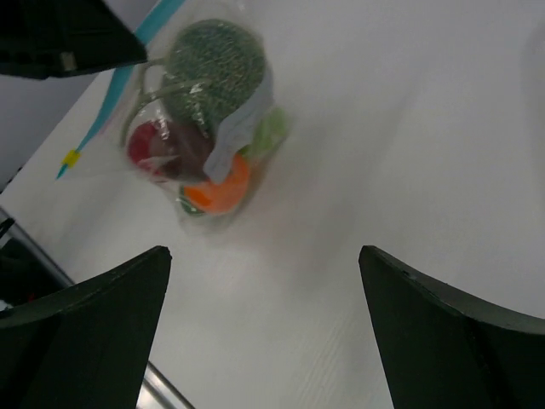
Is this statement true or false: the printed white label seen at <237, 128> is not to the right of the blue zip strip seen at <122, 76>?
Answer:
False.
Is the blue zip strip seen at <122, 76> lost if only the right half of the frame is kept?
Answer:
Yes.
